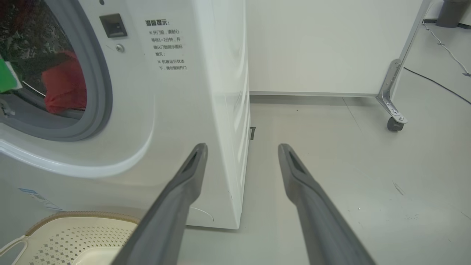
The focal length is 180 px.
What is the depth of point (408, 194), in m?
0.474
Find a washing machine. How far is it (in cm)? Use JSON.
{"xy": [103, 127], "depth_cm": 26.2}
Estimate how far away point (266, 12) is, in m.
0.601
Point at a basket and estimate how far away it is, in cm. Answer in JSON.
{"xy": [74, 237], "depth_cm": 38.6}
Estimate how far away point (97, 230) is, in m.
0.378
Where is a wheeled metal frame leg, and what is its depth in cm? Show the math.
Pixel: (396, 122)
Opposite edges: (388, 70), (393, 130)
Span in the image = sqrt((393 - 388)^2 + (130 - 70)^2) = 60 px
Actual span ≈ 23.0 cm
Distance = focal length * actual span / span in the image = 180 * 23.0 / 60 = 69.0 cm
